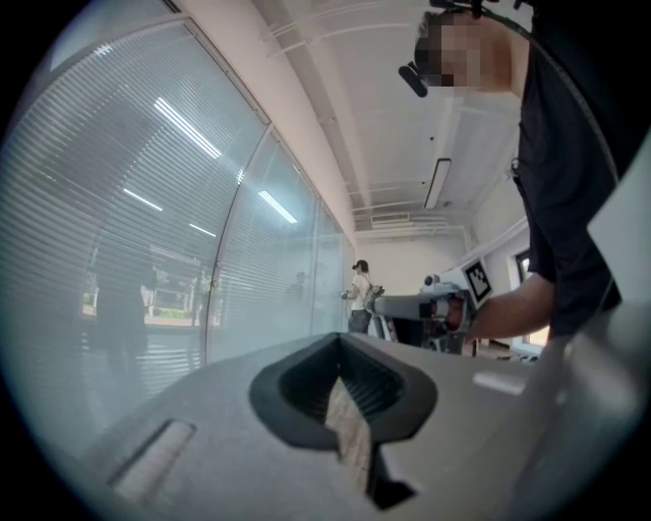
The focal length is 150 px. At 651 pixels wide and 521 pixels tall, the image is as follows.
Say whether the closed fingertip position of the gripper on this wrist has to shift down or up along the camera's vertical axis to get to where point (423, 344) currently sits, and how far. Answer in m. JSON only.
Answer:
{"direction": "down", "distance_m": 0.079}

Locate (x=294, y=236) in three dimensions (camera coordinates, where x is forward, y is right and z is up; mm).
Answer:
(1368, -323, 189)

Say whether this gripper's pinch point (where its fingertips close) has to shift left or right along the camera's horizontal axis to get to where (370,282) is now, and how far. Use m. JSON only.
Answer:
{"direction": "right", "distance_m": 0.585}

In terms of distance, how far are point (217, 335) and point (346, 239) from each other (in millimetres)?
2744

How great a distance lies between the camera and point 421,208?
351.5cm

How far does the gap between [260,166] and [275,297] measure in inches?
37.95

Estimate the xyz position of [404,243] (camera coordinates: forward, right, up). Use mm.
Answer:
(3720, 1911, 351)

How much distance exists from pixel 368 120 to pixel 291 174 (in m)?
1.78

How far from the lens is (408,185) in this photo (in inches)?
120.50

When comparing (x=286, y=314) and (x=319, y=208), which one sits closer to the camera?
(x=286, y=314)

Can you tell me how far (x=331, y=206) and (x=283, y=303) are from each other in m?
1.67

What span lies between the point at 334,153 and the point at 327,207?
132.5 cm

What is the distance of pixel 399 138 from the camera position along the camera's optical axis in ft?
6.99

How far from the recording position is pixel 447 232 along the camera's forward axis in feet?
10.96

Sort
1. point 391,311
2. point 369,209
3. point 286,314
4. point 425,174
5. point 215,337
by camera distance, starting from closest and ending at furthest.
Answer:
1. point 391,311
2. point 215,337
3. point 286,314
4. point 425,174
5. point 369,209

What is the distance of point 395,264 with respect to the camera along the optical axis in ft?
11.97

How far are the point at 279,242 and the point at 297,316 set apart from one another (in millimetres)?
670

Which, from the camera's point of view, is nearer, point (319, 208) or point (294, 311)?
point (294, 311)

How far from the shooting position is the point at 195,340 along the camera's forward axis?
0.50 m

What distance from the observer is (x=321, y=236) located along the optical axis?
195.3 cm

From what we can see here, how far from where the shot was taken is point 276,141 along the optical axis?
3.693 feet

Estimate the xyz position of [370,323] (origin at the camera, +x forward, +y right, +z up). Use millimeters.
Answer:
(1997, 565, -914)

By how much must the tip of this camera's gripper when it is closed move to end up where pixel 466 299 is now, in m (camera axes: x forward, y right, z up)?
(0.065, 0.189, -0.008)

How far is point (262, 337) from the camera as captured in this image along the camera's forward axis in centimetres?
89.4

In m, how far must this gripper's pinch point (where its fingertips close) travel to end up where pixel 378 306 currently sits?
0.11

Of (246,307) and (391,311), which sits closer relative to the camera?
(391,311)

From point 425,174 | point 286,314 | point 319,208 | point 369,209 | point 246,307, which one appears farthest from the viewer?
point 369,209
